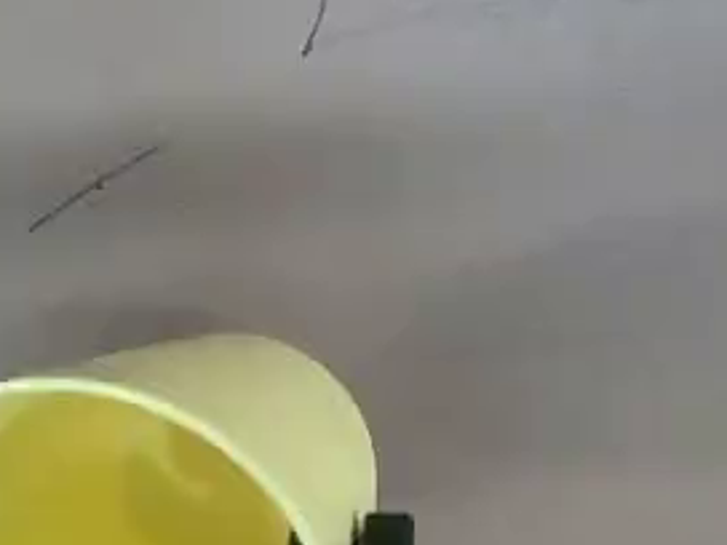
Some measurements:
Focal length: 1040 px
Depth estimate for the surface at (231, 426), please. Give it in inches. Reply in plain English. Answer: The camera sees the surface at (231, 426) at a depth of 6.0 in.
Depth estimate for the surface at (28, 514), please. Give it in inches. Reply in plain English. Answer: The camera sees the surface at (28, 514) at a depth of 8.0 in.
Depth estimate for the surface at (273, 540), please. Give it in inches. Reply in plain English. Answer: The camera sees the surface at (273, 540) at a depth of 9.1 in.
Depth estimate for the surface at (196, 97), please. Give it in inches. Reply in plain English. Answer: The camera sees the surface at (196, 97) at a depth of 10.9 in.
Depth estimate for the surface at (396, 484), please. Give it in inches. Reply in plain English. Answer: The camera sees the surface at (396, 484) at a depth of 11.8 in.
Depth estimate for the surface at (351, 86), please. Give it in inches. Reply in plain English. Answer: The camera sees the surface at (351, 86) at a depth of 10.8 in.
